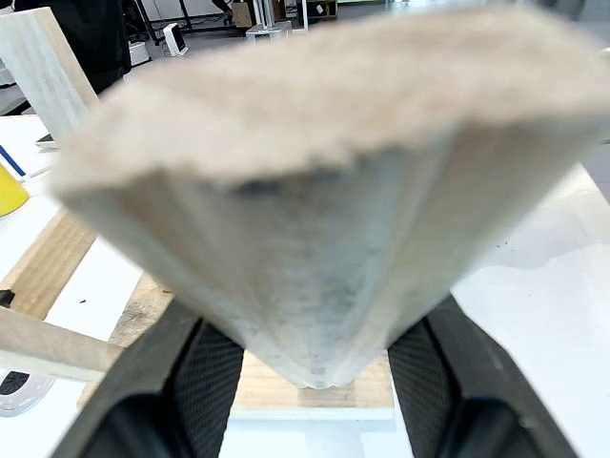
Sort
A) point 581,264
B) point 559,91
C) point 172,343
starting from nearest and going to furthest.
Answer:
point 559,91, point 172,343, point 581,264

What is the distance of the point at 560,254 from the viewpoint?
0.288 metres

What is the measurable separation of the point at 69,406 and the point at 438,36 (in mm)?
336

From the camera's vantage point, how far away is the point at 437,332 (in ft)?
0.198

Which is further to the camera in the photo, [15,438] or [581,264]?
[581,264]

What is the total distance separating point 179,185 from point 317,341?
45mm

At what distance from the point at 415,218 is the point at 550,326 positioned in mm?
280

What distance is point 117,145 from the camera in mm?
43

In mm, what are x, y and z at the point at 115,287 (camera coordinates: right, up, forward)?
(-216, -42, 320)

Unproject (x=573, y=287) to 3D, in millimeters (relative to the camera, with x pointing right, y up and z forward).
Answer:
(240, -35, 263)

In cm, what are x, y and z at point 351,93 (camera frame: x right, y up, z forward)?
(0.6, 2.2, 4.1)

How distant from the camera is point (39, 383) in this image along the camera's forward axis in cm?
25.3

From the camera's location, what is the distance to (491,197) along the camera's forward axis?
0.042 m

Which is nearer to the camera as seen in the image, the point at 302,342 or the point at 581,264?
the point at 302,342

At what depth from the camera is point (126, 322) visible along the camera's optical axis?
0.260 metres

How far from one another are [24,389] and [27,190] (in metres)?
0.409

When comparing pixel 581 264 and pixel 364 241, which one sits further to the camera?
pixel 581 264

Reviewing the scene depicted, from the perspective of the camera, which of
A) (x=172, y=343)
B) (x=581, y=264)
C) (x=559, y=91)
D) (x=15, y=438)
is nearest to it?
(x=559, y=91)

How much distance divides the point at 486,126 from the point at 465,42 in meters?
0.014

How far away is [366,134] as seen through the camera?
39 millimetres

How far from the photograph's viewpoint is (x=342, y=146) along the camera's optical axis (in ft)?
0.125

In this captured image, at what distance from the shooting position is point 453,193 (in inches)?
1.63

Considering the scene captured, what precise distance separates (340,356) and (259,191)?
0.176 feet
